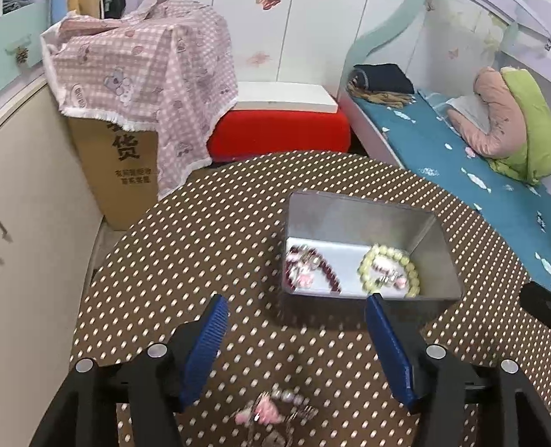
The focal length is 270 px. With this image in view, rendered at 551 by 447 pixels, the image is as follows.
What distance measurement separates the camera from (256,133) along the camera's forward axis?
4.189ft

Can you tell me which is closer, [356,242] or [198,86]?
[356,242]

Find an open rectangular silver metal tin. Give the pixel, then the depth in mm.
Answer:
[359, 222], 249 mm

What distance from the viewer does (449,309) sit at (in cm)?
23.4

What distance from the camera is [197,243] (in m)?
0.269

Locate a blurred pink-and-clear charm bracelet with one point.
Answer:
(269,418)

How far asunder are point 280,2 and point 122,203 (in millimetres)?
1260

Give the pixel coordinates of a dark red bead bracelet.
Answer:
[319, 270]

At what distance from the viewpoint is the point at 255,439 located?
0.502ft

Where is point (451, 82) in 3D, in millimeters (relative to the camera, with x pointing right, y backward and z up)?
(1219, -1415, 1024)

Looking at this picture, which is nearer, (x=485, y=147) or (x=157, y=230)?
(x=157, y=230)

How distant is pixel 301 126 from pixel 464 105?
98.6cm

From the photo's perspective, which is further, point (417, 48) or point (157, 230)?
point (417, 48)

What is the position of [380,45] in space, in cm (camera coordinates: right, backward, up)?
(59.7, -125.2, 107.1)

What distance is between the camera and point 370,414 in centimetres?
16.8

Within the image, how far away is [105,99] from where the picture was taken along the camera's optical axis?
25.46 inches

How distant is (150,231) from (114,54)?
658mm

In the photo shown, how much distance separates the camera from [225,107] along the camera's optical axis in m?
1.161

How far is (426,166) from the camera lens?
37.13 inches

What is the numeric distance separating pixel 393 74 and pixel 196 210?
1441 mm

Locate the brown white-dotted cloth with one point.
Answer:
[193, 253]

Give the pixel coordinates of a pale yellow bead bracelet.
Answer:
[389, 272]
